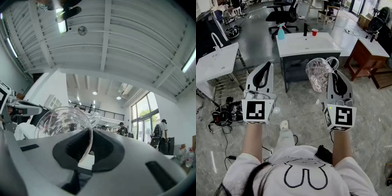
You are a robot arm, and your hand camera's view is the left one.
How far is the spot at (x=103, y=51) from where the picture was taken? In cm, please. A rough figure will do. roughly 113 cm
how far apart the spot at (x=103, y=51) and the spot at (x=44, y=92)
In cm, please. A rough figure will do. roughly 257 cm
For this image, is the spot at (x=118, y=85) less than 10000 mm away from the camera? yes
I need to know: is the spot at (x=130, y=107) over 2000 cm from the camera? no
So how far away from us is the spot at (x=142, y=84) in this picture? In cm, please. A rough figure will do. roughly 152 cm
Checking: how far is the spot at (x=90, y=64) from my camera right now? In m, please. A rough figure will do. roughly 1.63 m
